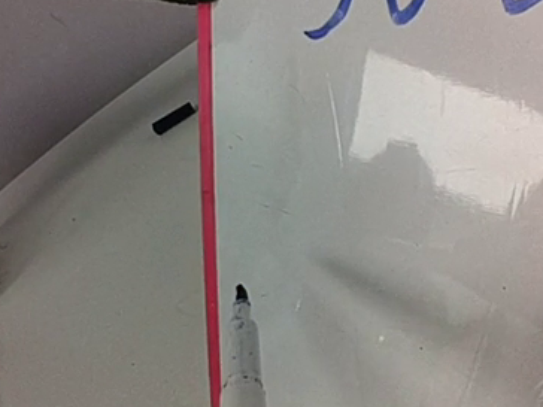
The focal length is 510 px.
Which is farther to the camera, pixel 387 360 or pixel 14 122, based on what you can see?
pixel 14 122

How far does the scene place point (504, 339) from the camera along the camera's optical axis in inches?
4.90

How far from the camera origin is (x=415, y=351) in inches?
5.62

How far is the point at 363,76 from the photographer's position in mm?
134

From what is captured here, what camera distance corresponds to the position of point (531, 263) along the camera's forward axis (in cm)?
11.6

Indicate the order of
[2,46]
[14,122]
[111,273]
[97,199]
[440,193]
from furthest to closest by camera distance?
1. [14,122]
2. [2,46]
3. [97,199]
4. [111,273]
5. [440,193]

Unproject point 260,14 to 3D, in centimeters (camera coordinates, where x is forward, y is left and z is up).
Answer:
(14.9, 0.3, 5.7)

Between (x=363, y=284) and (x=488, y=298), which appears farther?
(x=363, y=284)

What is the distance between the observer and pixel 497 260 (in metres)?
0.122

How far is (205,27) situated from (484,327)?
12.6 cm

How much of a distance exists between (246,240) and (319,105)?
0.180 ft

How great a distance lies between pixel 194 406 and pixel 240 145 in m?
0.186

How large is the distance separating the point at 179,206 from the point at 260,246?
0.802ft

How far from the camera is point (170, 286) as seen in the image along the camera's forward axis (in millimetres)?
352

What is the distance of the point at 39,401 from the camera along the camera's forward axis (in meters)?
0.326

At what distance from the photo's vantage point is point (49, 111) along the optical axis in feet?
1.861

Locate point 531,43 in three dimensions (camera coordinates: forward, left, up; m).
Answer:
(0.105, -0.060, 0.037)

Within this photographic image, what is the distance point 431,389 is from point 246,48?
118mm

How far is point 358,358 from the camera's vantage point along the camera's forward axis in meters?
0.156

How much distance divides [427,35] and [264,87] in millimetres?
54

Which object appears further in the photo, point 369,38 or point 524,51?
point 369,38

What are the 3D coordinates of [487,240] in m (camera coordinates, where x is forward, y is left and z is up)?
(0.123, -0.055, -0.009)

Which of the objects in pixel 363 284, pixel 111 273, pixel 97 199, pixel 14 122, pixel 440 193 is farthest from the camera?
pixel 14 122
